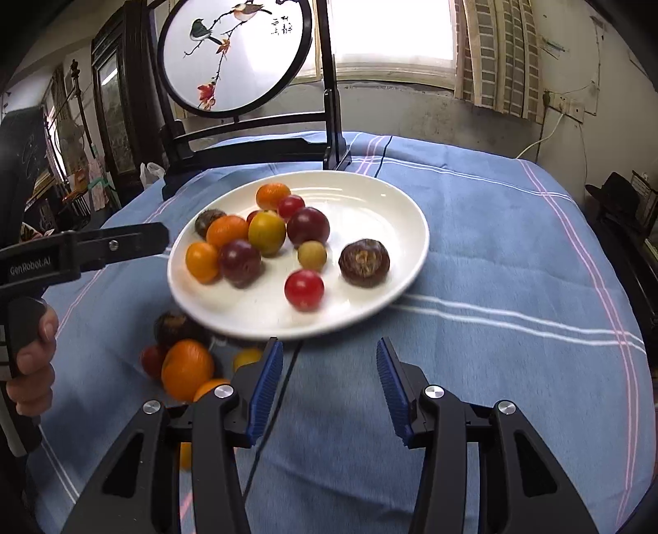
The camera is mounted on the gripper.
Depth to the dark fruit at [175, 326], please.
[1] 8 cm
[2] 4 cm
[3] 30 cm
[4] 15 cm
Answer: [4] 15 cm
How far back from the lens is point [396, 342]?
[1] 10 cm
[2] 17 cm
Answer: [2] 17 cm
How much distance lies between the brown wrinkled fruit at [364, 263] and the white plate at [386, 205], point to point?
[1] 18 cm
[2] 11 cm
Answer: [2] 11 cm
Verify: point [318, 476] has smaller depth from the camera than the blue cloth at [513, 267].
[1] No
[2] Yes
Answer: [2] Yes
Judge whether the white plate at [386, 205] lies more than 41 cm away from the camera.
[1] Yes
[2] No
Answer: [2] No
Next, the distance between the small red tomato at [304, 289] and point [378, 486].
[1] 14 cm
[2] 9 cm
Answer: [1] 14 cm
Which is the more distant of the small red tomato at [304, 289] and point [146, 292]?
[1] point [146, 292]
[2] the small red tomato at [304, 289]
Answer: [1] point [146, 292]
